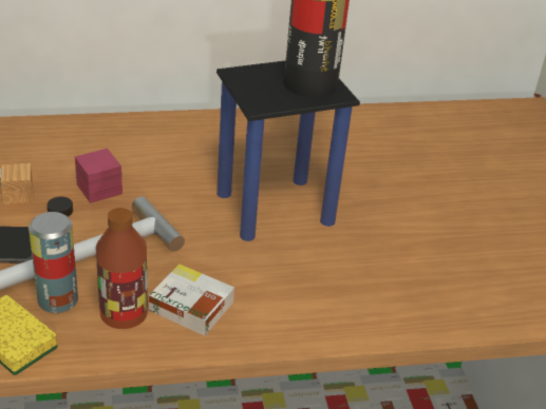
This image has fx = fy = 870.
Which is closer to the camera if you compare pixel x=389, y=376 and the cap seen at x=60, y=206?
The cap seen at x=60, y=206, by the look of it.

Could you estimate how far the block seen at x=17, y=183 is from the camera?
Depth: 128.0 centimeters.

Would pixel x=268, y=203 be more than 89 centimeters from the camera in this shot? (Y/N)
Y

does the camera sit more than 60 centimeters from pixel x=318, y=7
(Y/N)
Y

